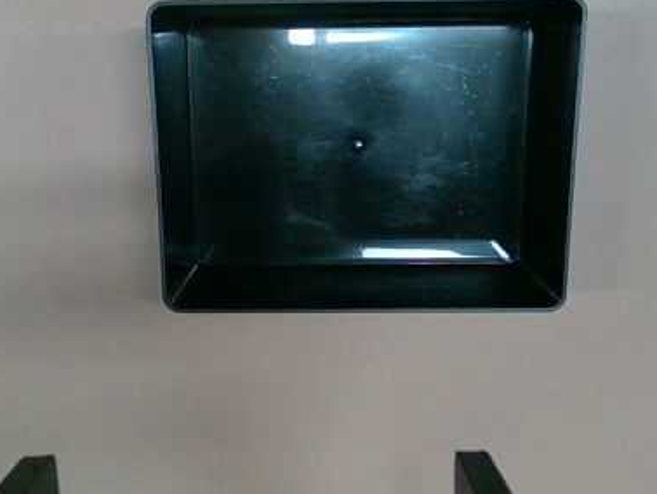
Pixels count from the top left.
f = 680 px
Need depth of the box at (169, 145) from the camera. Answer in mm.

545

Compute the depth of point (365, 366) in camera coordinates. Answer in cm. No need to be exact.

67

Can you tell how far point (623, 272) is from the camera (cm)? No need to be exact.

64

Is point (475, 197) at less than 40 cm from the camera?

no

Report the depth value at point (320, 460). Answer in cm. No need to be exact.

69

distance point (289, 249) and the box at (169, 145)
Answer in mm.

157

